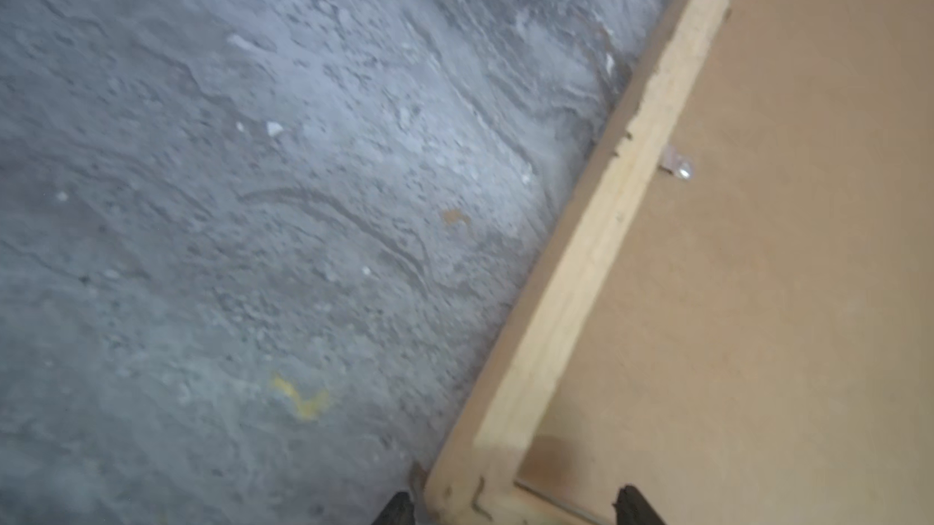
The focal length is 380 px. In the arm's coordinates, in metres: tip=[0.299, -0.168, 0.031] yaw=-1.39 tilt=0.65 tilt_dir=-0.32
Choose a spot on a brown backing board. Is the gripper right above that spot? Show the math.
Brown backing board: at (814, 379)
Going straight down, the gripper lands at: (506, 504)
Error right in the image ≈ 0.122 m
Error up in the image ≈ 0.024 m
Image right, in the arm's axes = (cos(yaw), sin(yaw)) = (cos(-1.39), sin(-1.39)) = (0.180, -0.984)
Image up, in the arm's axes = (-sin(yaw), cos(yaw)) = (0.984, 0.180)
Move = error right · image right + error up · image up = 0.122 · (0.180, -0.984) + 0.024 · (0.984, 0.180) = (0.046, -0.116) m
Target = tip + move = (0.299, -0.168) + (0.046, -0.116) = (0.345, -0.284) m
Distance to move = √(0.046² + (-0.116)²) = 0.125 m
Lined up (within 0.02 m)? 0.125 ≥ 0.02, so no
